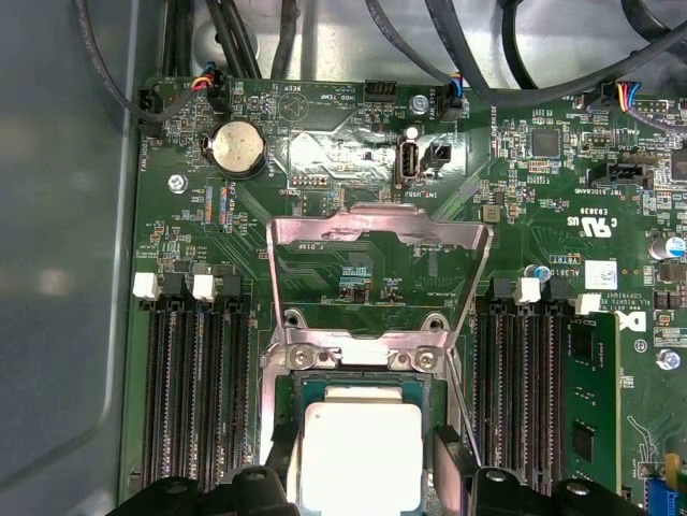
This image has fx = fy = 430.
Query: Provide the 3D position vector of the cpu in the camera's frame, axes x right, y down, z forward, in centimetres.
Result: (0.7, 6.7, 14.9)
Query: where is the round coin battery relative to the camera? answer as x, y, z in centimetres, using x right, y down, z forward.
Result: (-3.9, -4.4, 16.2)
